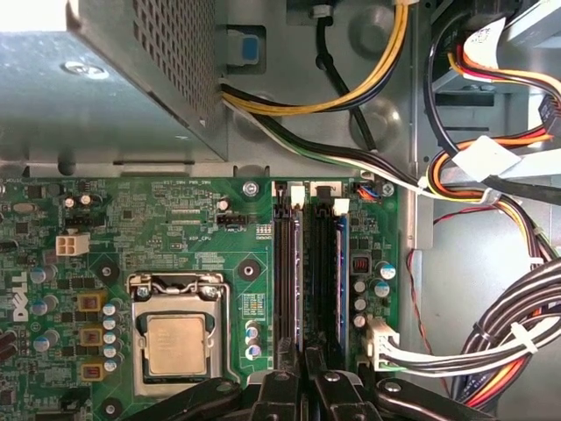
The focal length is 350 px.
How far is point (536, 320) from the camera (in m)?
0.135
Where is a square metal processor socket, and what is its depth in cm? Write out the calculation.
Location: (176, 337)
Endpoints: (174, 315), (176, 375)
Size in pixels = sqrt((176 - 174)^2 + (375 - 315)^2) = 60 px
True size ≈ 3.2 cm
Depth = focal length * true size / size in pixels = 350 * 3.2 / 60 = 18.7 cm
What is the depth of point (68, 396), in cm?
18.5
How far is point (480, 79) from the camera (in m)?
0.131
